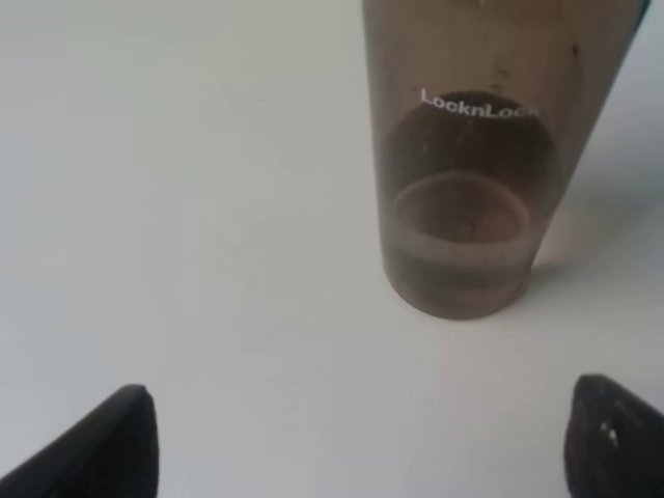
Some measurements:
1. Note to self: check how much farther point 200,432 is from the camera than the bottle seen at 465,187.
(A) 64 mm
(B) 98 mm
A
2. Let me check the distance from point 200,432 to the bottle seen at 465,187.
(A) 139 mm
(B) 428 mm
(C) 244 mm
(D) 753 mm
A
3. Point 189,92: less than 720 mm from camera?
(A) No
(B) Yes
B
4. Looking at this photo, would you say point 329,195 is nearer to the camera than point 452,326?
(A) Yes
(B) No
B
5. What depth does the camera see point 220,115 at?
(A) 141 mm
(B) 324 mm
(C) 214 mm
B
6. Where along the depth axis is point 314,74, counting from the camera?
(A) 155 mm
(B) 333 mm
B
